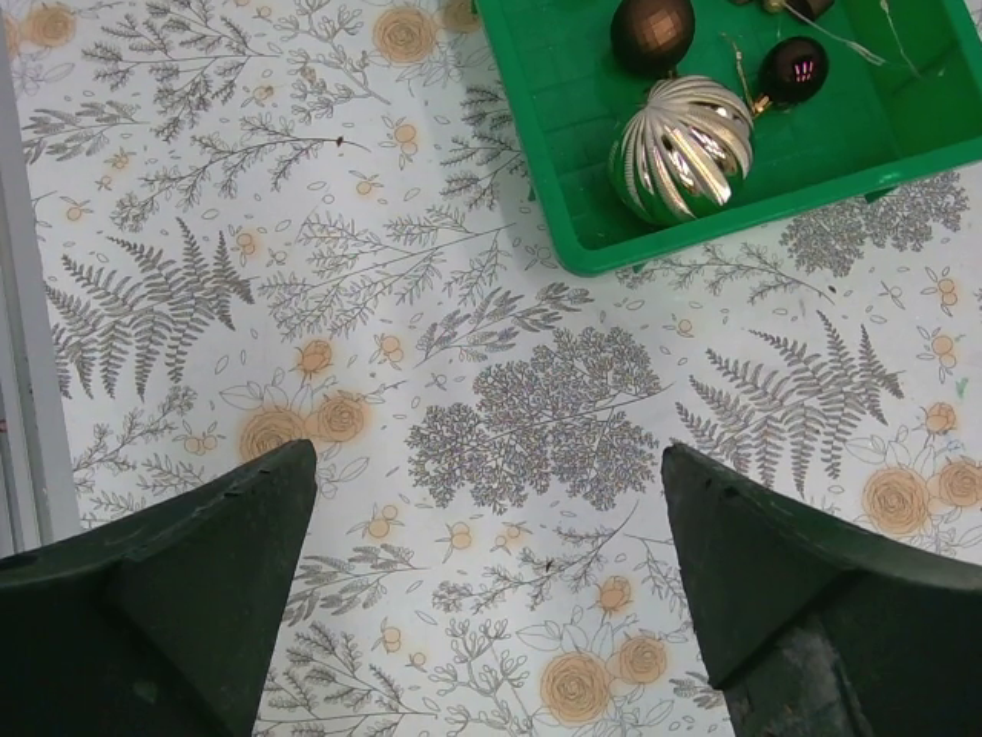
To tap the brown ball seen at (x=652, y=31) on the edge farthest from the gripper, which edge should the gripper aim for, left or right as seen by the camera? right
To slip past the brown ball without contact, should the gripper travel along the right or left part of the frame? left
